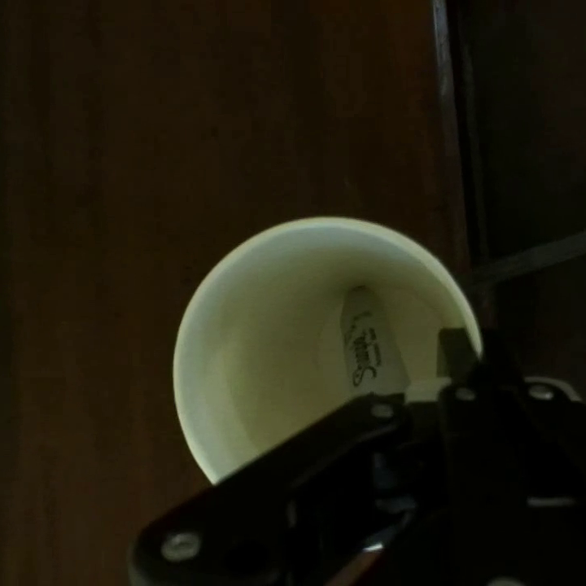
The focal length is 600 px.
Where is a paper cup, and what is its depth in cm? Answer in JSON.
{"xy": [259, 351], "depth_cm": 19.8}
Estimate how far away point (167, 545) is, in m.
0.084
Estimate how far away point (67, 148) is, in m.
0.307
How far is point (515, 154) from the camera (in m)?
0.508
